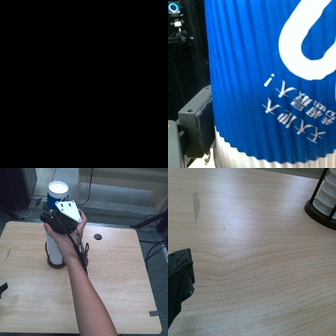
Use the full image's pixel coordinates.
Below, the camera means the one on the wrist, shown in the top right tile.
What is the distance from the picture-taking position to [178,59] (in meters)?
1.156

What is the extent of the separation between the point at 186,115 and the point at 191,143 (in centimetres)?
1.4

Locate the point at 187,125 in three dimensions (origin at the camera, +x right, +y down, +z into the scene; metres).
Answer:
(-0.028, 0.018, 0.069)

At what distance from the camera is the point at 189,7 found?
109.8 centimetres

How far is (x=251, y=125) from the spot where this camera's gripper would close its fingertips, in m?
0.059

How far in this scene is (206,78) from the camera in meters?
1.304

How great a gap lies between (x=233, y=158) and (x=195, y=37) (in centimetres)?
122.9

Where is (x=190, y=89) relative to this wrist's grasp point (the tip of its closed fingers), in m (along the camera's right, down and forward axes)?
(-0.497, 0.041, 1.129)

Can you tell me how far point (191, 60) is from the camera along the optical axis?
1.238m

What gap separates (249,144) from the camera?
2.31 inches

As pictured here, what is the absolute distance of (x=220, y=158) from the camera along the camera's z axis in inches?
2.78

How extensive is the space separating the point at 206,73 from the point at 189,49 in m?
0.218

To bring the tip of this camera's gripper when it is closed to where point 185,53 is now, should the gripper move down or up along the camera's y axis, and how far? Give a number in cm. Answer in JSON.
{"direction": "up", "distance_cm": 23.8}

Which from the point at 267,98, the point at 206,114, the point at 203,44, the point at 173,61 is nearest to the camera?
the point at 267,98

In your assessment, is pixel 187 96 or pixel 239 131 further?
pixel 187 96

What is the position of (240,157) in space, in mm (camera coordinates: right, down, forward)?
(-5, 30, 62)

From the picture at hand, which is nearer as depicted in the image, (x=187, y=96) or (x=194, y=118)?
(x=194, y=118)

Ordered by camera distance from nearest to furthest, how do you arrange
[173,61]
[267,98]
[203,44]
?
[267,98], [173,61], [203,44]

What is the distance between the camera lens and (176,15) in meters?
1.106

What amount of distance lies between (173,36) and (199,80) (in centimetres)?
37.4

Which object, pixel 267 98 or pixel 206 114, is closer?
pixel 267 98

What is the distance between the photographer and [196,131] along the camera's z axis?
0.228 feet

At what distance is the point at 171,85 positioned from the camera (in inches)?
43.81

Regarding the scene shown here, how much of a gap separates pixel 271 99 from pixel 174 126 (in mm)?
44

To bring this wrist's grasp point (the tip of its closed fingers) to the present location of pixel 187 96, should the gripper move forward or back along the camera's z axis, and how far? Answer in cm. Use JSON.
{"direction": "forward", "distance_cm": 111.0}

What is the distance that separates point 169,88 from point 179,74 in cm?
12.8

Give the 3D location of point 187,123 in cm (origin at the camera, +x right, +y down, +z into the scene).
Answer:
(-2.8, 1.7, 6.9)
